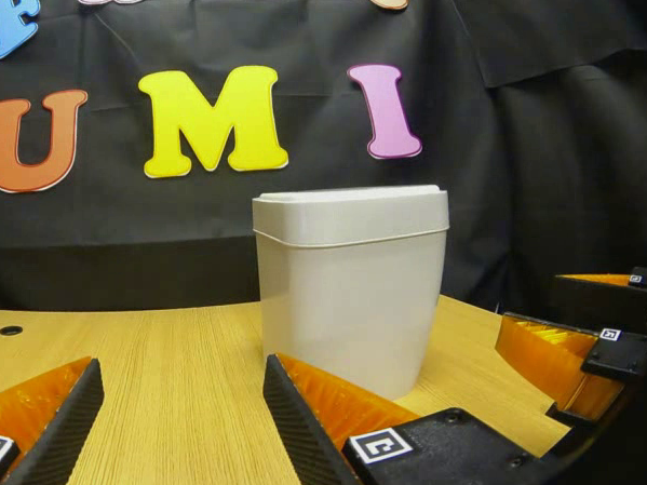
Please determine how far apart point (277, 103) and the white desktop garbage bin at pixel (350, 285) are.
63.1 centimetres.
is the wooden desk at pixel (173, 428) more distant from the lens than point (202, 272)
No.
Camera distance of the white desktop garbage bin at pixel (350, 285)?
30.8 centimetres.
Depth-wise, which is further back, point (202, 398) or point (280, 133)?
Point (280, 133).
